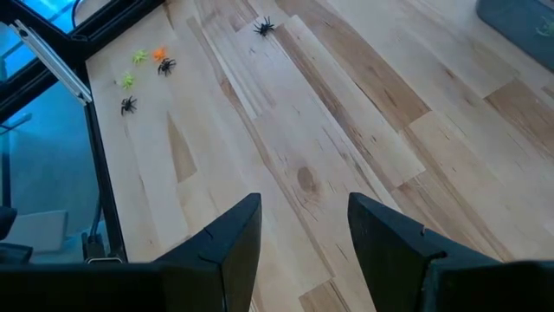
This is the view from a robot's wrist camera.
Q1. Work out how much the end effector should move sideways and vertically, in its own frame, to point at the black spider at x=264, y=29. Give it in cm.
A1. Shift 3.8 cm to the left and 8.6 cm up.

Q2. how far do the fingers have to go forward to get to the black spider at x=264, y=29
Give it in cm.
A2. 35.9 cm from the fingertips.

